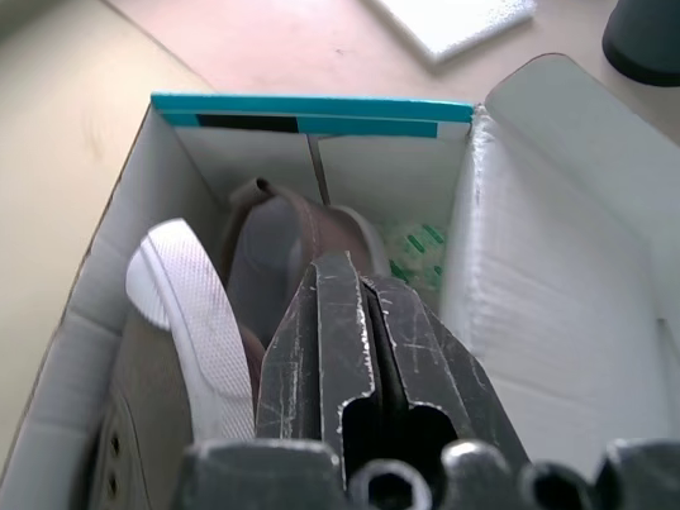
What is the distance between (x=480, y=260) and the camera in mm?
154

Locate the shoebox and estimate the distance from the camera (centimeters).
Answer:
[299, 109], 19.4 centimeters

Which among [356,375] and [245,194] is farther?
[245,194]

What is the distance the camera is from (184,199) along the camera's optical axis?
0.762 feet

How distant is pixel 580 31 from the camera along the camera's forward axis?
31.1 cm

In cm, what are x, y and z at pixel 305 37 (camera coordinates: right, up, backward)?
(-2.3, 14.4, -33.0)

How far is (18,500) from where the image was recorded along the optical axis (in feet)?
0.509

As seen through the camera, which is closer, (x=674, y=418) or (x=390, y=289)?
(x=390, y=289)

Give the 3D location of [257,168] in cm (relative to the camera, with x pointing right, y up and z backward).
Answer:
(-3.8, 4.0, -23.2)

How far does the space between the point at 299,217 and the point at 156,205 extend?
7.5 cm

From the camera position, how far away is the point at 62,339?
17.2 cm

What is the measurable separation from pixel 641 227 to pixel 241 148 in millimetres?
175

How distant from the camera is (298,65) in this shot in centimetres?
32.0

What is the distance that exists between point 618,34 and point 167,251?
27.8cm

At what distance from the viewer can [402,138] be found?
0.647 feet

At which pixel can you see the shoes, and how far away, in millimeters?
(172,371), 147 millimeters

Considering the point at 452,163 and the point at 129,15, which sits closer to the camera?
the point at 452,163

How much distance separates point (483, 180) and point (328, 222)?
0.055 meters

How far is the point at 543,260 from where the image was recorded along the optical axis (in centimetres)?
17.2
